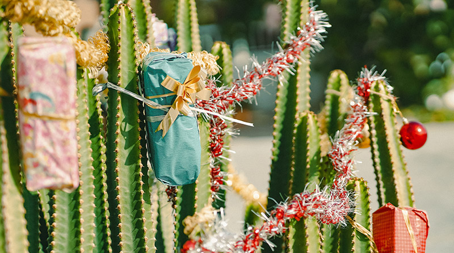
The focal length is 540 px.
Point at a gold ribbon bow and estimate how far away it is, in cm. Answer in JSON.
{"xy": [184, 95], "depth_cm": 80.4}
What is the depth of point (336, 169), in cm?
95.3
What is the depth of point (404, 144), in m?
1.034
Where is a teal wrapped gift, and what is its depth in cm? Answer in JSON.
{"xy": [172, 117], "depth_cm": 79.6}
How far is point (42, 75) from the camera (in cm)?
68.2
